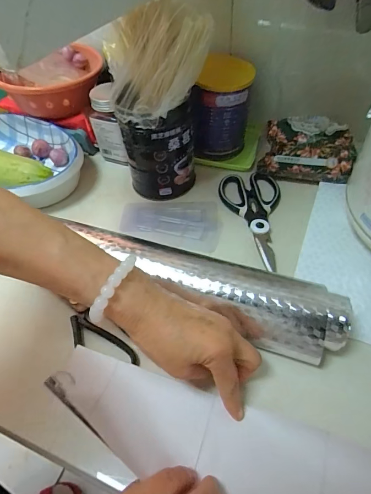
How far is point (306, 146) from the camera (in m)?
0.45
